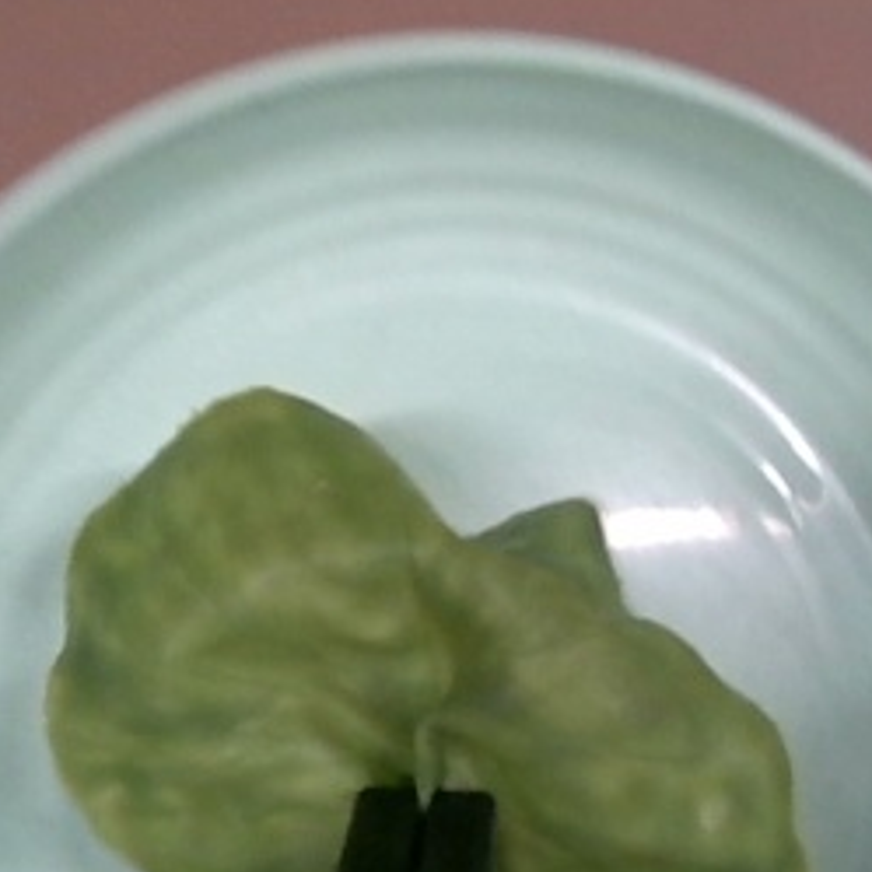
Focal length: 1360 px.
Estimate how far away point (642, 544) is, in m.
0.201
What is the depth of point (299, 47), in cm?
21.2
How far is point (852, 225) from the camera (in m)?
0.200
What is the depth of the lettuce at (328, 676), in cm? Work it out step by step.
True span ≈ 9.0 cm
Endpoints: (65, 629), (789, 759)
Span in the image = √((789 - 65)² + (759 - 629)²) = 736 px
Depth = focal length × true span / span in the image = 1360 × 9.0 / 736 = 16.6 cm
